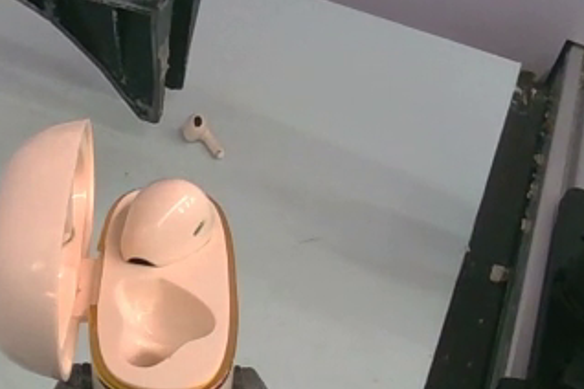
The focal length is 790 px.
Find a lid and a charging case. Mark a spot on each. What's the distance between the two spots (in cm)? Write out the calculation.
Lid: pixel (37, 222), depth ≈ 11.5 cm
Charging case: pixel (157, 312), depth ≈ 12.4 cm
Difference across the image ≈ 2.2 cm
Depth difference = 12.4 - 11.5 = 0.9 cm
Total distance = sqrt(difference across the image^2 + depth difference^2) = sqrt(2.2^2 + 0.9^2) = 2.4 cm
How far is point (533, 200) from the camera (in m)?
0.486
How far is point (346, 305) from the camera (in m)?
0.395
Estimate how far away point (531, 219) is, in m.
0.469
